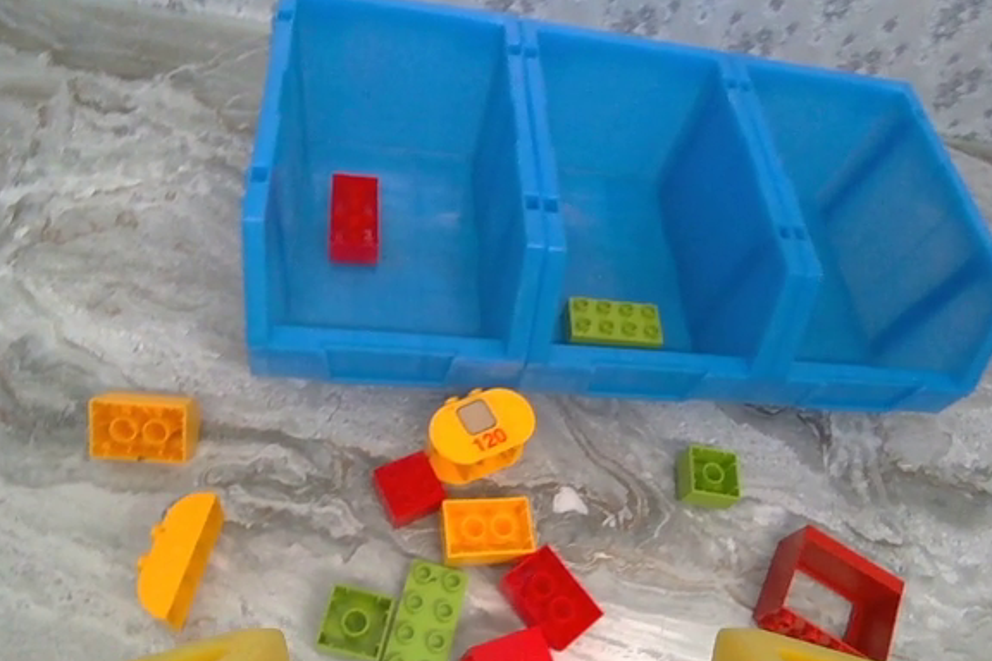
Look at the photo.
Euclidean the counter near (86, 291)–the red brick near (353, 217) (centimeters): 17
required jaw opening for the red brick (centimeters): 3
depth at the red brick (centimeters): 45
the counter distance to camera (centimeters): 41
